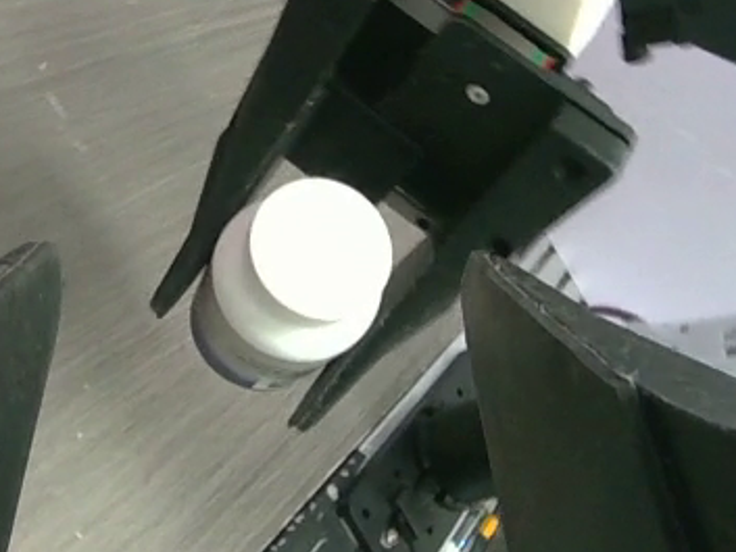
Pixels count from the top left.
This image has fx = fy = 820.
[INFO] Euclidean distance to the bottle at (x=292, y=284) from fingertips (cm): 6.0
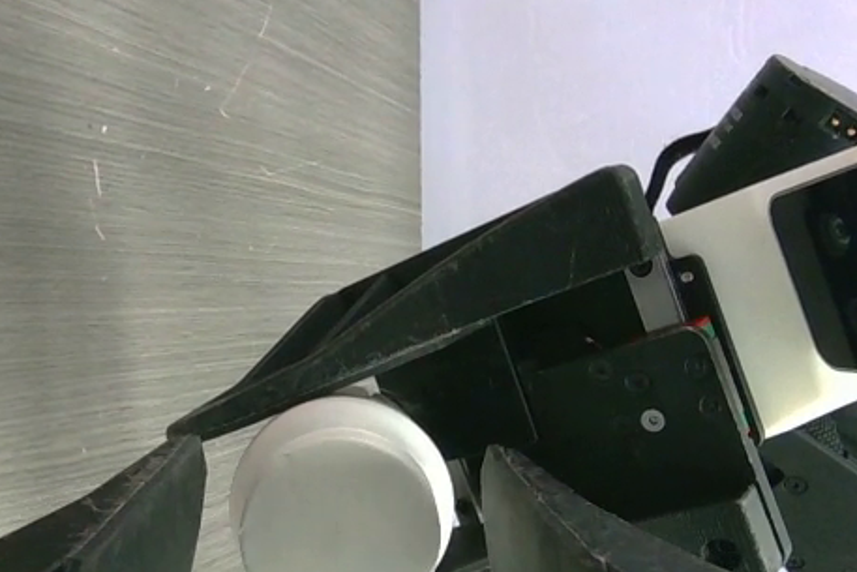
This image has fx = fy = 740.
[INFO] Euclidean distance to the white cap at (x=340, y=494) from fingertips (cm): 1.1
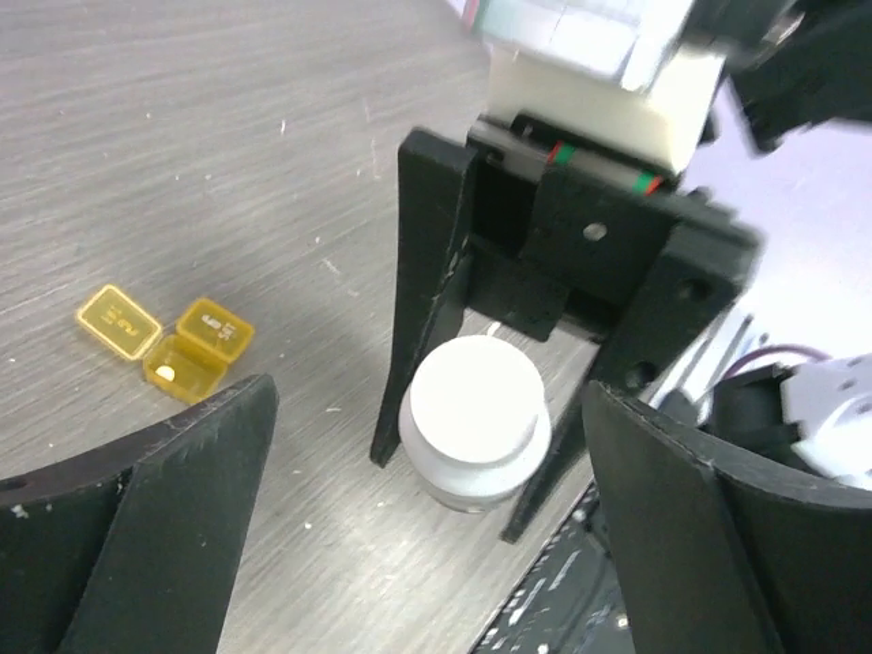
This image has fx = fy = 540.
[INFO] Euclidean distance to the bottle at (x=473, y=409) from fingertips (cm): 1.5
